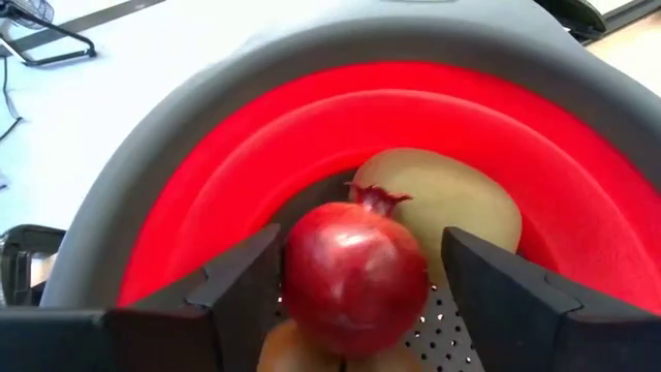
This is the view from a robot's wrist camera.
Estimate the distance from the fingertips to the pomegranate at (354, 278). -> 0.023 m.
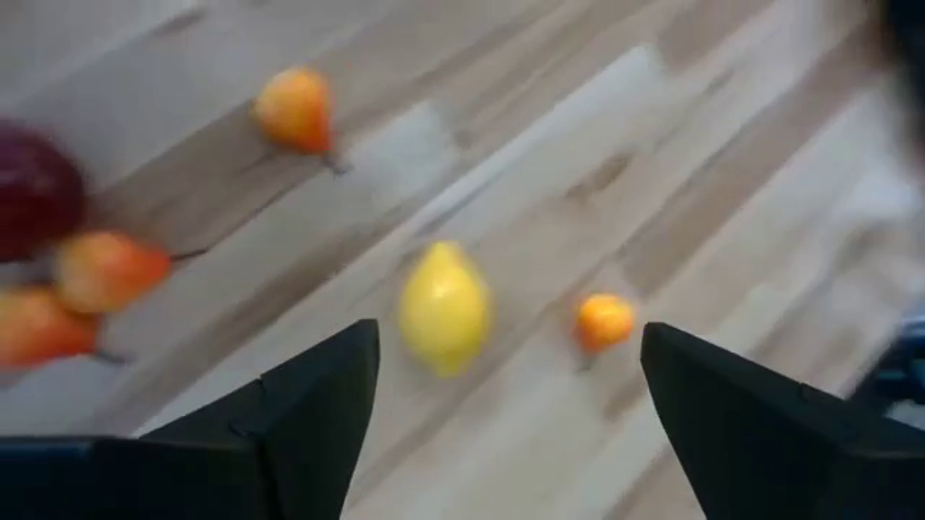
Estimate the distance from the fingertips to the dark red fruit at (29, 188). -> 0.172 m.
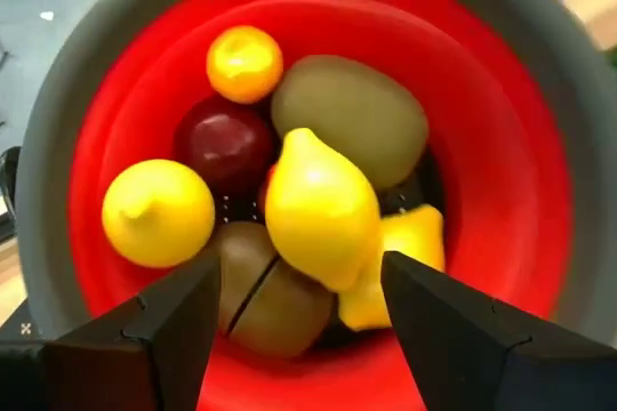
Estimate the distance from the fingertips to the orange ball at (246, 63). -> 0.088 m.
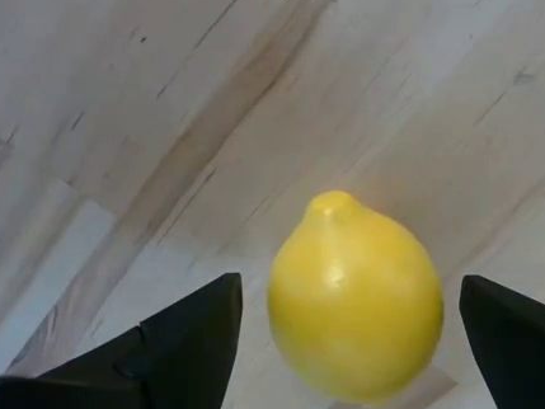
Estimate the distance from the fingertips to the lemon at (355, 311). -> 0.022 m.
